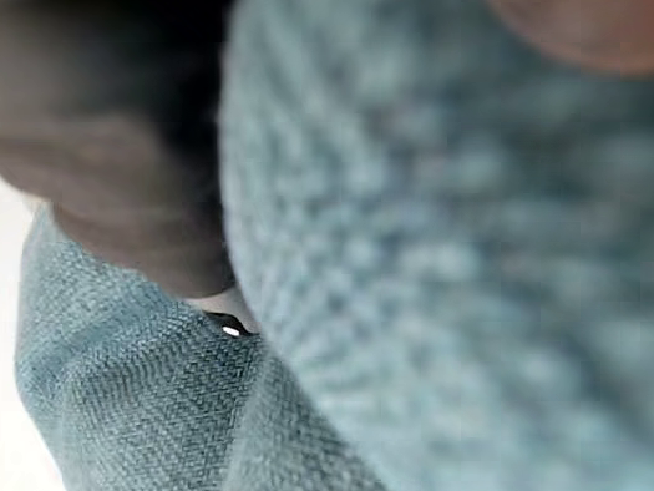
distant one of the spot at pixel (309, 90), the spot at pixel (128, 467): the spot at pixel (128, 467)
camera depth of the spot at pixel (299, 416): 0.076 m
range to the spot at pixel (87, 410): 0.096 m
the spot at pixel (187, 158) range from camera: 0.061 m
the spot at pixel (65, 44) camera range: 0.041 m
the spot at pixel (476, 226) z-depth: 0.049 m
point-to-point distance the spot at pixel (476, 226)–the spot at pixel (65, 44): 0.050 m
